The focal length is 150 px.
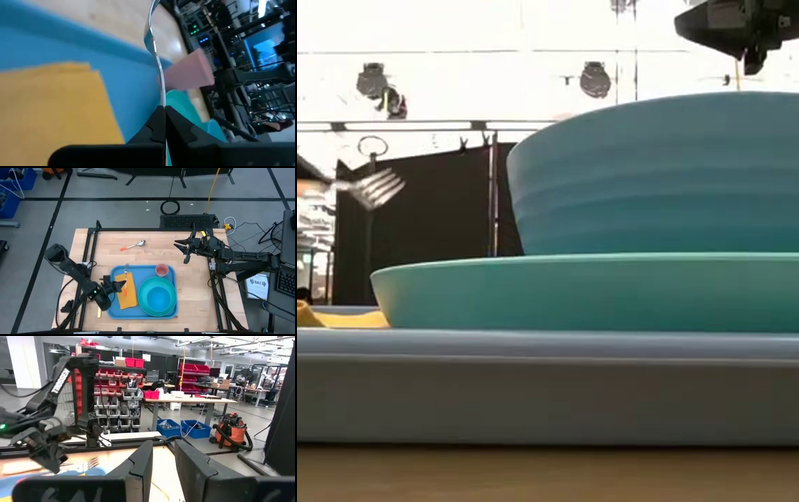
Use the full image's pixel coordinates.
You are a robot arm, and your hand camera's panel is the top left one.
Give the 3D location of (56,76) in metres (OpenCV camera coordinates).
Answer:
(-0.094, -0.008, 0.150)

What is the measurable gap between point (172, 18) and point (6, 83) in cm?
66.4

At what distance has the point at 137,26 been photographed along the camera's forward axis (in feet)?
1.191

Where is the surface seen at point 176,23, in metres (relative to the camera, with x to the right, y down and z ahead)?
(0.127, -0.289, 0.700)

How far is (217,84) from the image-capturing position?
65.4 cm

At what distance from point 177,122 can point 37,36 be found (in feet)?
0.565

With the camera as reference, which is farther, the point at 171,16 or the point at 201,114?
the point at 171,16

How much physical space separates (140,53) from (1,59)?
0.222m

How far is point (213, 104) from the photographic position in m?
0.677

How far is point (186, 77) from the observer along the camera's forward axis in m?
0.306

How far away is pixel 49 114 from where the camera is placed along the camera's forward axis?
133 mm

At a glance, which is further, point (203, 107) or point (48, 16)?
point (203, 107)

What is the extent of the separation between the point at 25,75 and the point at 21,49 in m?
0.030

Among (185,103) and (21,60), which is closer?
(21,60)

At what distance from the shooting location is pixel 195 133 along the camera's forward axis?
0.214 feet

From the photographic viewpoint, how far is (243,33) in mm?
1044

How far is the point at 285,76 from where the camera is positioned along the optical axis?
62.7cm
